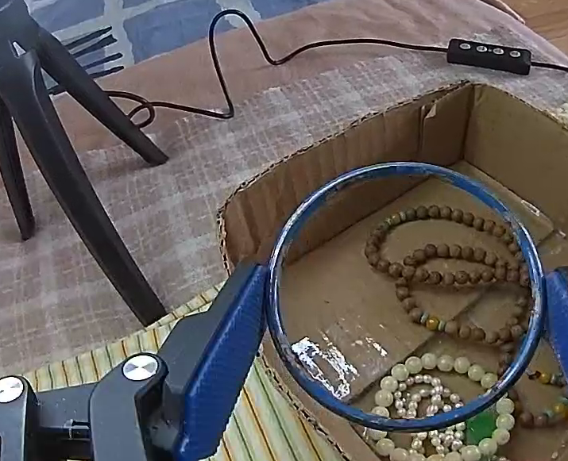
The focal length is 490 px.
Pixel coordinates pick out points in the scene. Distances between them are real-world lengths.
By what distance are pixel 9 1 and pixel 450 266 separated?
24.6 cm

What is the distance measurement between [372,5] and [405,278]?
1.024 ft

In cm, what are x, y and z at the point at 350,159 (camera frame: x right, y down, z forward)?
(3.3, -3.6, 24.3)

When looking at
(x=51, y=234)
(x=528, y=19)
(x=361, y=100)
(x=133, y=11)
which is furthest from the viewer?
(x=528, y=19)

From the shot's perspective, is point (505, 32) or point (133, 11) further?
point (133, 11)

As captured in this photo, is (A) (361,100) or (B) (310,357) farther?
(A) (361,100)

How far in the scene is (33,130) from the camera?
0.202m

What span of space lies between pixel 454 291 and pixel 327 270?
0.065 meters

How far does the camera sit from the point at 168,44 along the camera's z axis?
1.518ft

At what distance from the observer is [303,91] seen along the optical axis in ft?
1.177

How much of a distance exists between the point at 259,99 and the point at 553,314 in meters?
0.298

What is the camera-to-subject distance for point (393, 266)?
24.1 cm

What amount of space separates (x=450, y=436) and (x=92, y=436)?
16.1 centimetres

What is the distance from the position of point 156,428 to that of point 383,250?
0.193m

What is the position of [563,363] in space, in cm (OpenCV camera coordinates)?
(5.9, 3.2, 9.3)

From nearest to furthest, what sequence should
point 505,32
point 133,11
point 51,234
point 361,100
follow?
point 51,234, point 361,100, point 505,32, point 133,11

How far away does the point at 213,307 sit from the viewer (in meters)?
0.105

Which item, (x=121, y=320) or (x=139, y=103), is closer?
(x=121, y=320)

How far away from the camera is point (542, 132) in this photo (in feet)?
0.736

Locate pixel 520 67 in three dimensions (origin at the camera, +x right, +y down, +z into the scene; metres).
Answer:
(0.186, -0.128, 0.340)

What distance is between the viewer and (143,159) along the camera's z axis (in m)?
0.342

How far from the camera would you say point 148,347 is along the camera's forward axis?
0.247m

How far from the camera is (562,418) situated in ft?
0.598
